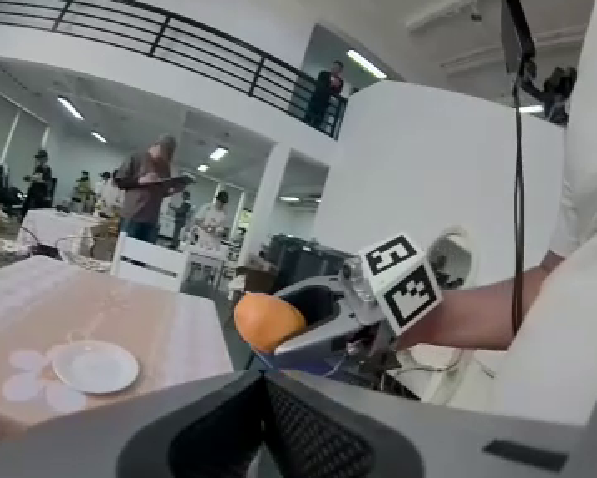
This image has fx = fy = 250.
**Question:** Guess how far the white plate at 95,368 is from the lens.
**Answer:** 0.32 m

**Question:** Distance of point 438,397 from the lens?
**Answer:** 1.48 m

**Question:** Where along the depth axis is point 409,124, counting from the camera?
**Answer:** 2.90 m

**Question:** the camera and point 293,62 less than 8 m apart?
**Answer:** Yes

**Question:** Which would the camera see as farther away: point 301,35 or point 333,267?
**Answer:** Point 301,35

